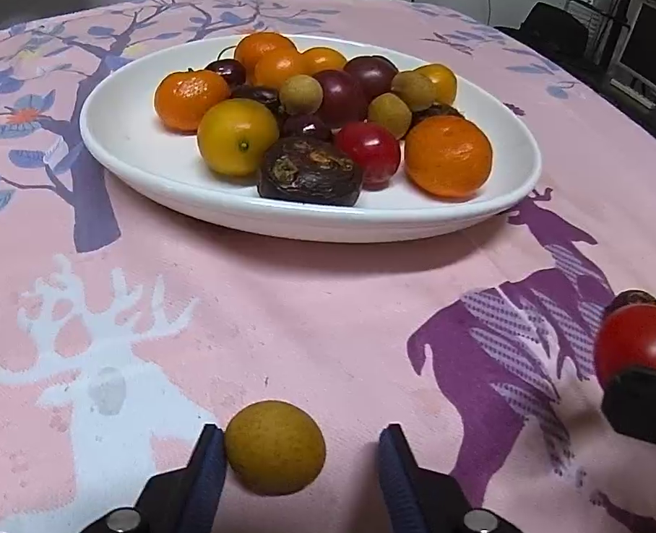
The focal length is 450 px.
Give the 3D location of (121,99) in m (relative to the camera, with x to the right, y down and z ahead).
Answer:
(-0.119, -0.103, 0.230)

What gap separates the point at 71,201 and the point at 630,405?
9.25 inches

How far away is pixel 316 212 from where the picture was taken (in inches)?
5.70

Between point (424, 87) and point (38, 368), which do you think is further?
point (424, 87)

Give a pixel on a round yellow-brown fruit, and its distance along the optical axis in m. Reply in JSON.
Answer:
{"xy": [276, 447], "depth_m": 0.105}

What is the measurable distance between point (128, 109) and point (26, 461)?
0.202 metres

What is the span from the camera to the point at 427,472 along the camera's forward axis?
9.2 cm

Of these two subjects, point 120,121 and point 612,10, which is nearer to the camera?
point 120,121

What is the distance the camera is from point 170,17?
0.412m

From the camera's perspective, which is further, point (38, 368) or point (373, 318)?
point (373, 318)

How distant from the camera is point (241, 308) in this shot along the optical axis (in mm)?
156

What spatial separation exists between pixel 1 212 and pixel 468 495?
239mm

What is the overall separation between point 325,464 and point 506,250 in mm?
139

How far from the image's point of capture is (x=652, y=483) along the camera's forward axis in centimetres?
12.5

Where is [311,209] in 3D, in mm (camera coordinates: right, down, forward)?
(-5, -19, 144)

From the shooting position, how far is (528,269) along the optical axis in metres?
0.199

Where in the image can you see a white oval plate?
(162,171)

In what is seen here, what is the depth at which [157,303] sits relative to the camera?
0.502ft

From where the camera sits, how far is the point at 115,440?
115mm
